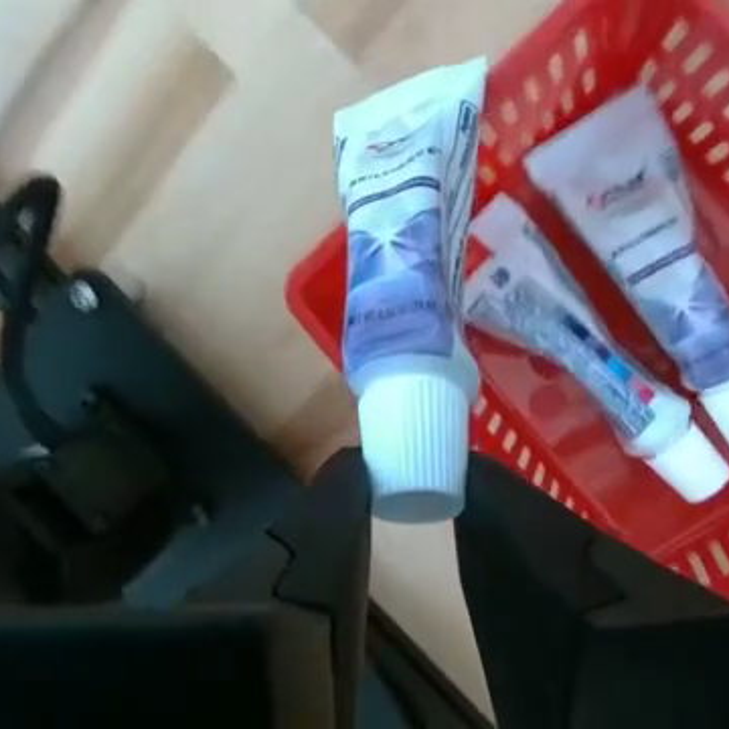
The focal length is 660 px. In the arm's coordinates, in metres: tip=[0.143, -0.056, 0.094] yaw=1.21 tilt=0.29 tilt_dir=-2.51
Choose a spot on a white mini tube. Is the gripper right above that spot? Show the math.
White mini tube: pixel (401, 264)
Spot straight below the gripper: (414, 485)
Error right in the image ~ -0.004 m
Error up in the image ~ 0.036 m
Image right, in the arm's axes = (cos(yaw), sin(yaw)) = (cos(1.21), sin(1.21)) = (0.353, 0.936)
Image up, in the arm's axes = (-sin(yaw), cos(yaw)) = (-0.936, 0.353)
Move = error right * image right + error up * image up = -0.004 * (0.353, 0.936) + 0.036 * (-0.936, 0.353) = (-0.035, 0.009) m
New position = tip + move = (0.143, -0.056) + (-0.035, 0.009) = (0.108, -0.047) m
Distance to move = sqrt((-0.035)**2 + 0.009**2) = 0.036 m
Lined up (within 0.02 m)? 0.036 >= 0.02, so no
